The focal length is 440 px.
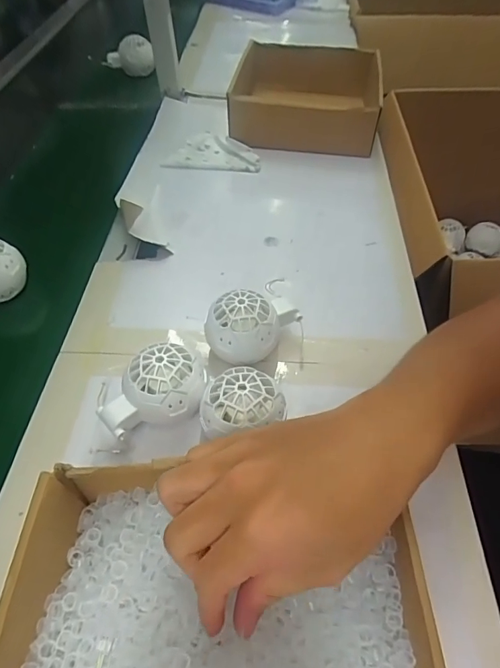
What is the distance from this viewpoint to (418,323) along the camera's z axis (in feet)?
1.40

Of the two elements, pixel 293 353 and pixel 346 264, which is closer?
pixel 293 353

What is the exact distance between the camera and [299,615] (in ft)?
0.77

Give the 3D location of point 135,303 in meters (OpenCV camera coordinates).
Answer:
(-0.114, -0.031, 0.440)

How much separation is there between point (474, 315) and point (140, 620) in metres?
0.33

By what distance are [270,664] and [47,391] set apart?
0.26m

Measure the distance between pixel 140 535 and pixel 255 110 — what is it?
514 millimetres

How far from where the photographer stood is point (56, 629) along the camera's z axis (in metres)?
0.24

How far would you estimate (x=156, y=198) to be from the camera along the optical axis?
52.2cm

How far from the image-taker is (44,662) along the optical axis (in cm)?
22.7

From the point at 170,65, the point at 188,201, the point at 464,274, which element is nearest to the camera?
the point at 464,274

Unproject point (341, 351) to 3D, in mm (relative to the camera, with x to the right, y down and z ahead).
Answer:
(84, 16, 399)

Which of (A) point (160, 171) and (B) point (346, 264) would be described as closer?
(B) point (346, 264)

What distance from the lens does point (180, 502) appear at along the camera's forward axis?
23.4 cm

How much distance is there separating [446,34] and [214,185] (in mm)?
693

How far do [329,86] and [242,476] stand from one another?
2.243 feet

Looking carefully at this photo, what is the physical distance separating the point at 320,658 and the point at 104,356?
0.914 feet

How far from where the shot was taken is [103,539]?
27.5 centimetres

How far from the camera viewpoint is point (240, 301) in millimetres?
359

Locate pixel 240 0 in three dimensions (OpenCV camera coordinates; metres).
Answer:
(-0.021, -0.720, 0.947)

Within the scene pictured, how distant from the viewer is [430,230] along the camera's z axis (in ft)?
1.66

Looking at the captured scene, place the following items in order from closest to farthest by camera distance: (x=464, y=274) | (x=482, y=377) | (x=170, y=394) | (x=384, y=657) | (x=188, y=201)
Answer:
(x=384, y=657) → (x=482, y=377) → (x=170, y=394) → (x=464, y=274) → (x=188, y=201)

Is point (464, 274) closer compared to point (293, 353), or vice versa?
point (293, 353)
